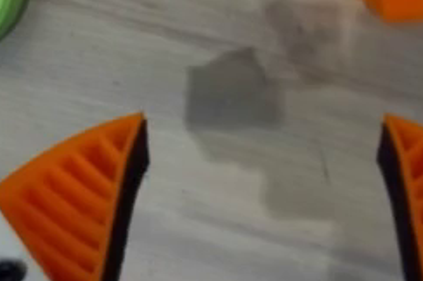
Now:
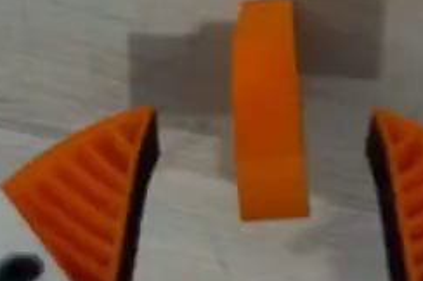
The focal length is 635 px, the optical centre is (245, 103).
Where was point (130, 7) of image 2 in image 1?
out of view
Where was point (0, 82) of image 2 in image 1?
out of view
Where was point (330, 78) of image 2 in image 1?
out of view
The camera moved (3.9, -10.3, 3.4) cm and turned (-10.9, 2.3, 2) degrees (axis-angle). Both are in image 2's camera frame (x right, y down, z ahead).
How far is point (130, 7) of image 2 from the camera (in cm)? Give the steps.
Match in image 1: out of view, so can't triangulate
Depth by eye: about 24.4 cm
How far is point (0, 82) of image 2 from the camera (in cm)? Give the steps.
Match in image 1: out of view, so can't triangulate
Depth by eye: about 25.9 cm
